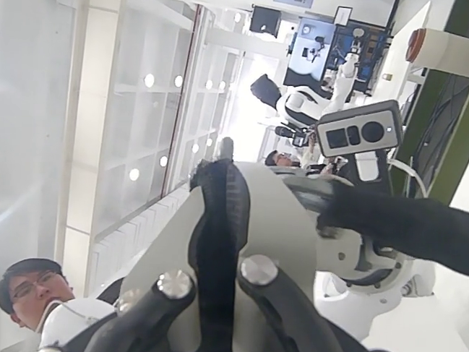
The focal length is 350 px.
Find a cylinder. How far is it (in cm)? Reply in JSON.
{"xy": [438, 50], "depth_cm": 70.3}
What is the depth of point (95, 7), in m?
3.939
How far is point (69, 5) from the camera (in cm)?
395.0
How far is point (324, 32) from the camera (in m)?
5.150
